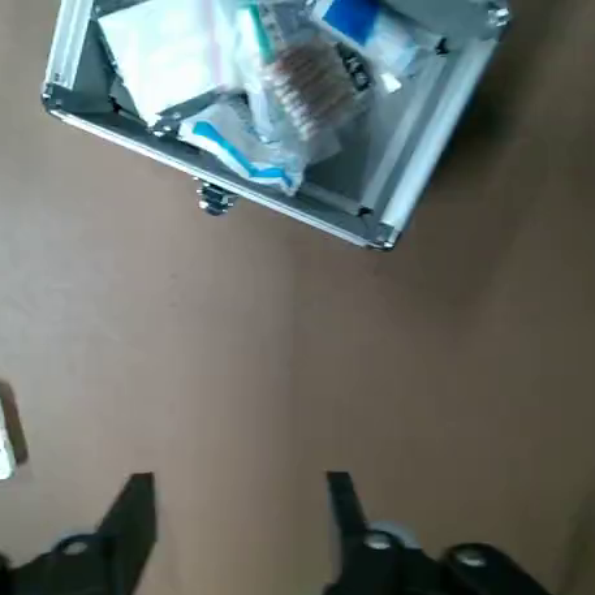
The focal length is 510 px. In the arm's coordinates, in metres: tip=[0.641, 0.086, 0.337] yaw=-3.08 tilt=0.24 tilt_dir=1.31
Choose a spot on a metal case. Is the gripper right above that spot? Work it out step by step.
Metal case: at (357, 195)
Spot straight below the gripper: (290, 254)
Gap right in the image ≈ 0.059 m
Gap up in the image ≈ 0.054 m
Image right, in the arm's axes = (cos(yaw), sin(yaw)) = (cos(-3.08), sin(-3.08)) = (-0.998, -0.062)
Image up, in the arm's axes = (-sin(yaw), cos(yaw)) = (0.062, -0.998)
Move = gap right * image right + gap up * image up = 0.059 * (-0.998, -0.062) + 0.054 * (0.062, -0.998) = (-0.056, -0.058) m
New position = tip + move = (0.641, 0.086) + (-0.056, -0.058) = (0.585, 0.028) m
Distance to move = sqrt((-0.056)^2 + (-0.058)^2) = 0.081 m
Lined up (within 0.02 m)? 0.081 >= 0.02, so no
